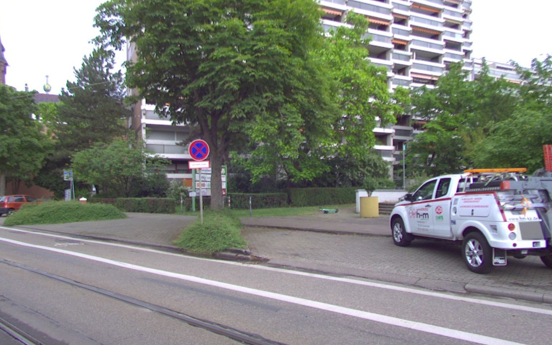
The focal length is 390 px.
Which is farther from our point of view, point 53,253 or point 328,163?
point 328,163

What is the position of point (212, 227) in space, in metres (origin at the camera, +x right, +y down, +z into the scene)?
(-1.78, 1.48, 10.60)

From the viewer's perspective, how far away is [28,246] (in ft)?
36.7

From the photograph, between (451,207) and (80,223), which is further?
(80,223)

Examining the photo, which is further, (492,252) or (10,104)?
(10,104)

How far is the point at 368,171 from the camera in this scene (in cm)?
2831

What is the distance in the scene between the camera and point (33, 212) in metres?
19.6

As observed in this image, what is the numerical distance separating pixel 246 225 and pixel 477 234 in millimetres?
9508

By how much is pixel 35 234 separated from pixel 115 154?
526 inches

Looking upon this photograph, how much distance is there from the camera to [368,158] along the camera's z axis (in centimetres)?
2904

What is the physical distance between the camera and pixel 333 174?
1136 inches

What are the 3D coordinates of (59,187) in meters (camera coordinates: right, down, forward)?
(-19.26, 1.25, 33.01)

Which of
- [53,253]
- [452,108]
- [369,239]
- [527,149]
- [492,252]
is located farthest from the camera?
[452,108]

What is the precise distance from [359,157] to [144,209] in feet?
47.7

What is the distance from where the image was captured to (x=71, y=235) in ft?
47.8

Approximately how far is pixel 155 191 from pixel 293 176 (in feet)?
41.3

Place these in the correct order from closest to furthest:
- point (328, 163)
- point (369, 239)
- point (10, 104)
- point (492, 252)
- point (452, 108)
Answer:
point (492, 252), point (369, 239), point (328, 163), point (10, 104), point (452, 108)

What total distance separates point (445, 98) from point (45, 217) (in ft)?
118

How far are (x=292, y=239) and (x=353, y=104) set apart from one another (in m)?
15.8

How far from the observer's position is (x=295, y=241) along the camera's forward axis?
11811 mm

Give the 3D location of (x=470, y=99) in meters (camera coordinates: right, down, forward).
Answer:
(18.26, -6.64, 38.14)

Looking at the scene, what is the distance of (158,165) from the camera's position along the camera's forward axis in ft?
92.7

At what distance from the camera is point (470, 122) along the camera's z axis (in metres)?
36.9
